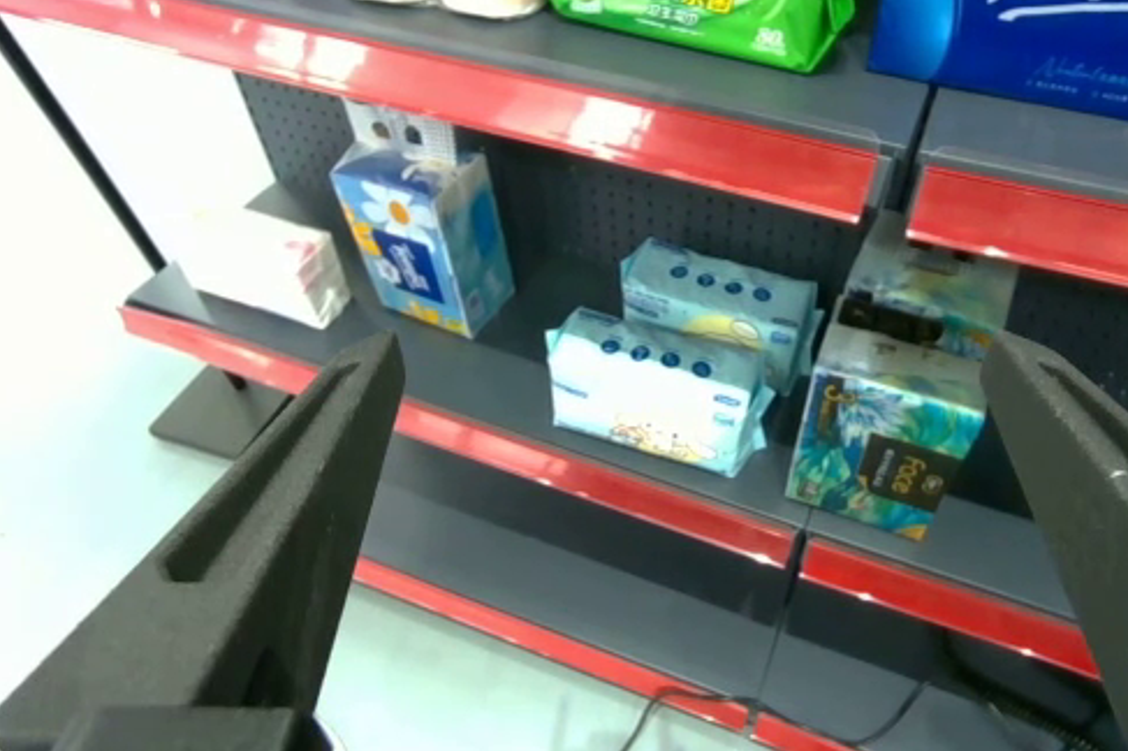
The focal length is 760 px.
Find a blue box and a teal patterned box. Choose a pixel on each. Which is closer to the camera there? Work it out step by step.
Blue box: at (418, 202), depth ≈ 72.9 cm
Teal patterned box: at (897, 402), depth ≈ 57.6 cm
Depths: 57.6 < 72.9
Closer: teal patterned box
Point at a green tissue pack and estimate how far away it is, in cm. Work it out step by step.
Location: (751, 8)
Edges: (564, 15), (851, 15)
Apparent span = 851 - 564 = 287 px
Actual span ≈ 18.3 cm
Distance = focal length * actual span / apparent span = 760 * 18.3 / 287 = 48.5 cm
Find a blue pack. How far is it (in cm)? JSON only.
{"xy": [1055, 31], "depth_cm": 40.9}
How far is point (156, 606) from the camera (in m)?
0.074
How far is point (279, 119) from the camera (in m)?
0.957
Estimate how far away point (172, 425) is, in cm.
139.0
